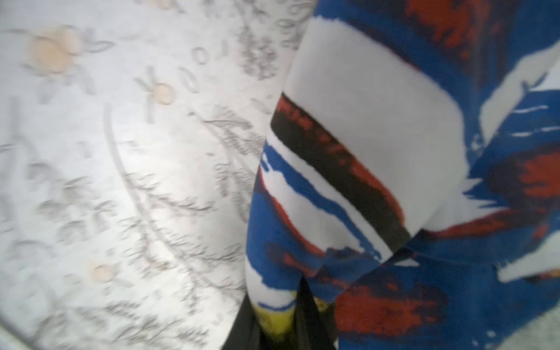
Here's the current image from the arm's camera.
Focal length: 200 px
Is it more than 200 millimetres from the camera to pixel [250, 15]?
A. Yes
B. No
B
Is it more than 50 millimetres from the camera to pixel [243, 137]?
A. No
B. Yes
B
Is it more than 40 millimetres from the camera to pixel [73, 129]?
A. Yes
B. No
A
Is it more than 30 millimetres from the camera to pixel [49, 13]?
A. No
B. Yes
B
Is it more than 200 millimetres from the camera to pixel [57, 282]?
A. Yes
B. No
B
Is it more than 200 millimetres from the camera to pixel [217, 117]?
A. Yes
B. No
B
